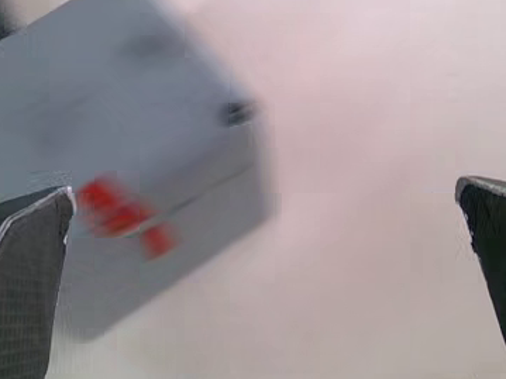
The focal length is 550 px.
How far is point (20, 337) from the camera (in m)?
0.075
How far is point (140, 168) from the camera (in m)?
0.131
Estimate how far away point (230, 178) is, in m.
0.152
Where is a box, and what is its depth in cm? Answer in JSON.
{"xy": [103, 93], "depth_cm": 14.2}
